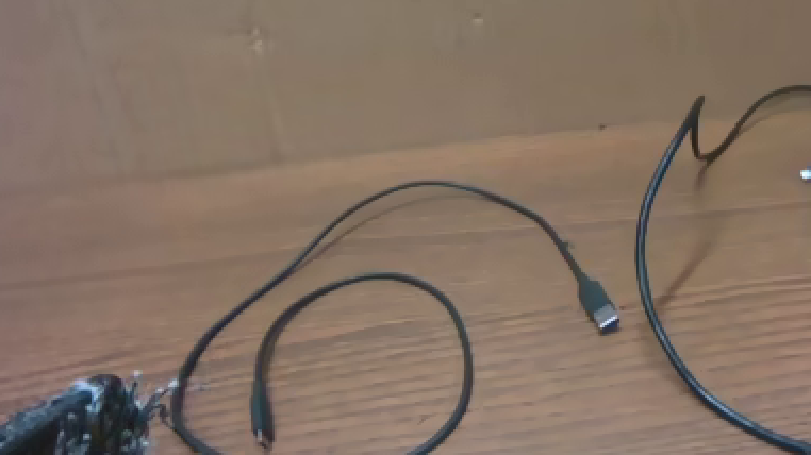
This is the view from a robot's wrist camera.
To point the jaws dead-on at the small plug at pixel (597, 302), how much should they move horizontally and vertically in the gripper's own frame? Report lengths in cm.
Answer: 5.7 cm right, then 16.5 cm down
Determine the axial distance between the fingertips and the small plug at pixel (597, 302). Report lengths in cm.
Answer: 25.4 cm
